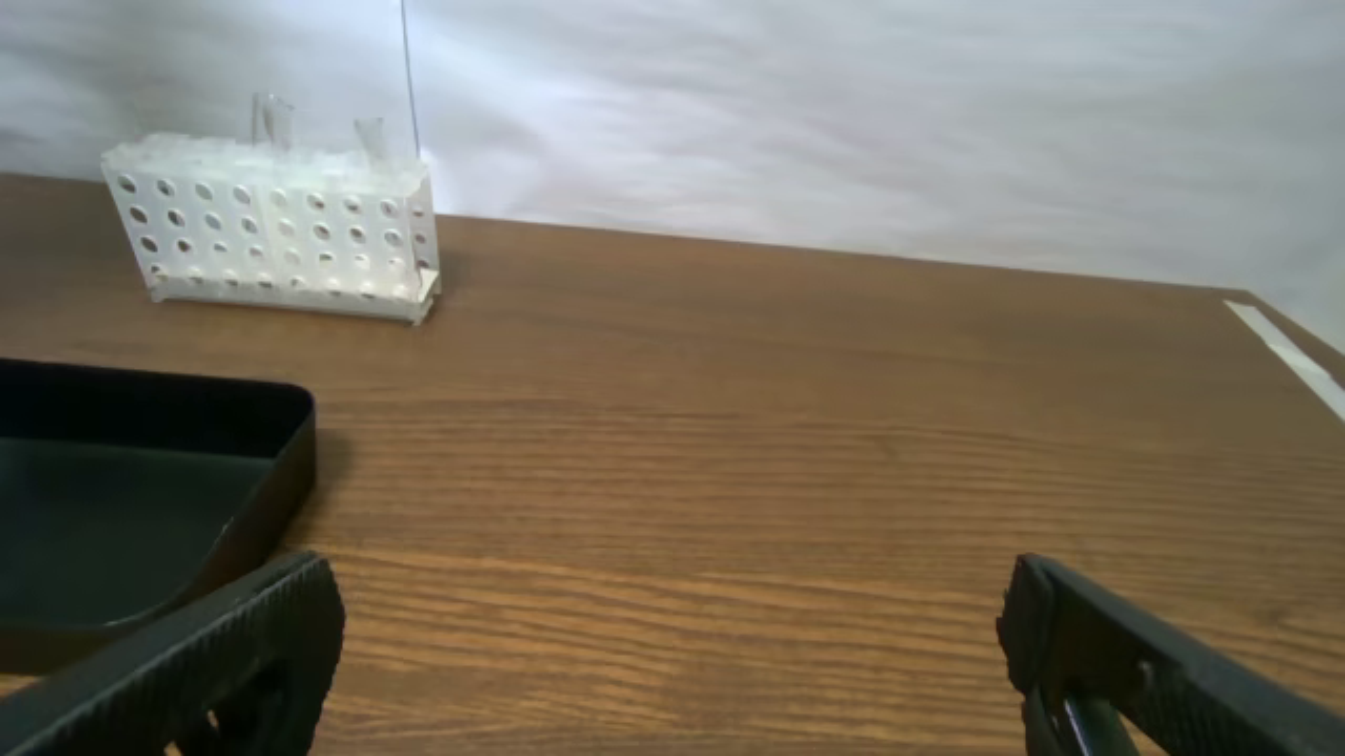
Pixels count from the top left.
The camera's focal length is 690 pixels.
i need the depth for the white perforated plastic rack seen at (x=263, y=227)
approximately 16.7 inches
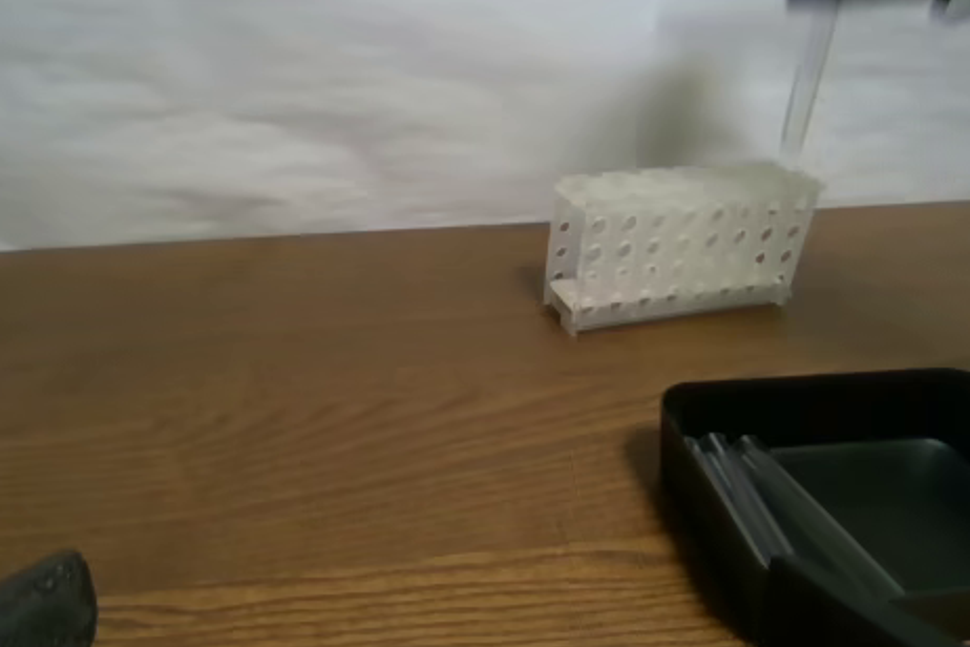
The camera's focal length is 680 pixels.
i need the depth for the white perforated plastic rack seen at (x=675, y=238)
approximately 18.1 inches
